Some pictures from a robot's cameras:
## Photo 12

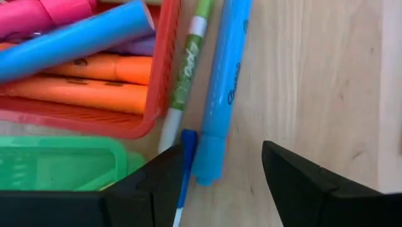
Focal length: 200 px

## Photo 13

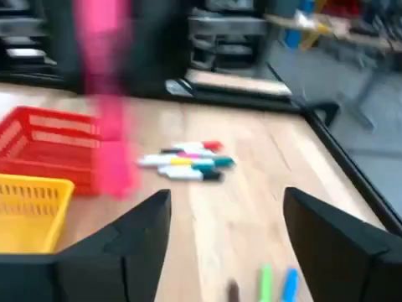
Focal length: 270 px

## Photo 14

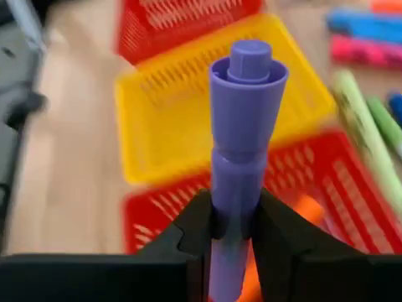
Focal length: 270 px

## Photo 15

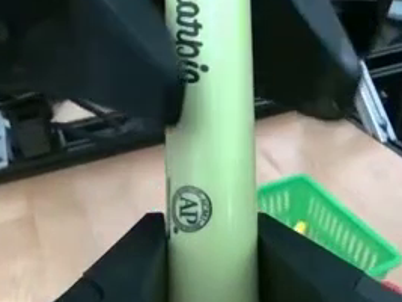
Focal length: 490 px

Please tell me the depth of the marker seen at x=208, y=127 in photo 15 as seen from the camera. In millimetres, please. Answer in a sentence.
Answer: The marker seen at x=208, y=127 in photo 15 sits about 95 millimetres away.
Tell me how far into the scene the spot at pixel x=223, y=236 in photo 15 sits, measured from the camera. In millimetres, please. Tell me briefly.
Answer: About 92 millimetres.
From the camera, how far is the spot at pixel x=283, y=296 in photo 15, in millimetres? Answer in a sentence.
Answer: It's roughly 82 millimetres from the lens.
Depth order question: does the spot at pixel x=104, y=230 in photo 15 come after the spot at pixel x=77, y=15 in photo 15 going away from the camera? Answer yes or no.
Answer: yes
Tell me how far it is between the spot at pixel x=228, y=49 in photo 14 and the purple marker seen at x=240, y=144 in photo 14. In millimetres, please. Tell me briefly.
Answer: Around 195 millimetres, point to point.
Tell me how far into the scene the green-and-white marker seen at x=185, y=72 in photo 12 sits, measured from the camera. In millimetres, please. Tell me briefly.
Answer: Maybe 124 millimetres.
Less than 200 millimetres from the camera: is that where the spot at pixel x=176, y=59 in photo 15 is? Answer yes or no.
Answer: yes
